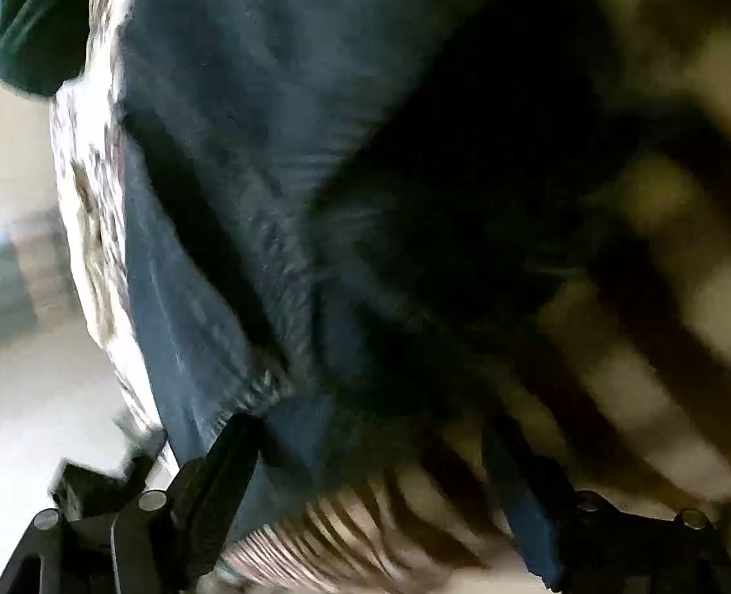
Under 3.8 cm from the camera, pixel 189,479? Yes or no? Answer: No
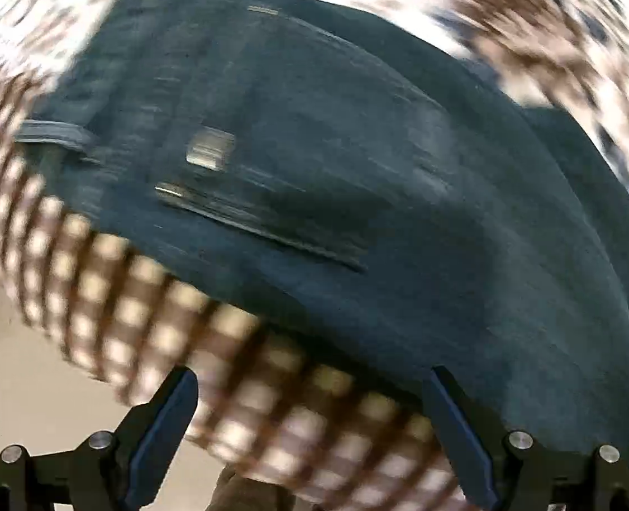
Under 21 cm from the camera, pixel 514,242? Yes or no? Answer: Yes
